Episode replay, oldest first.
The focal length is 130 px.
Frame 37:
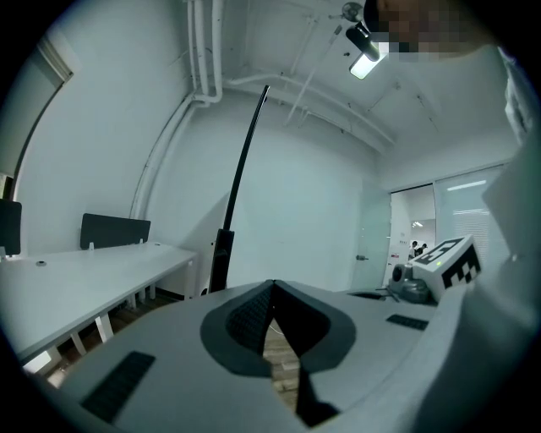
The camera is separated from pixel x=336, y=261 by 188 cm.
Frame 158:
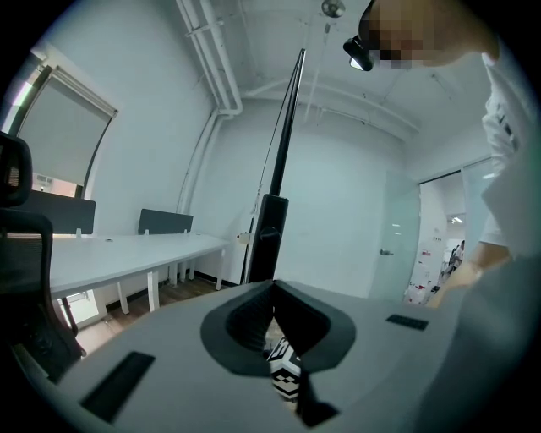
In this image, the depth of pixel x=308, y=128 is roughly 194 cm.
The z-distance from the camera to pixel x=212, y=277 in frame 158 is 186 cm.
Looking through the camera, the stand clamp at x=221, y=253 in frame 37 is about 28 cm away.
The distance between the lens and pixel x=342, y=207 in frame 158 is 183 cm.
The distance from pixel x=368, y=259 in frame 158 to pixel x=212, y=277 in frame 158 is 257 cm.
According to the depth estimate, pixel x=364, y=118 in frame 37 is 163 cm from the camera.
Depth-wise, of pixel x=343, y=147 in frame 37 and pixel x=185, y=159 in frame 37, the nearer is pixel x=185, y=159 in frame 37.
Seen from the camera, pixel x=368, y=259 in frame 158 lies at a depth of 174 cm.
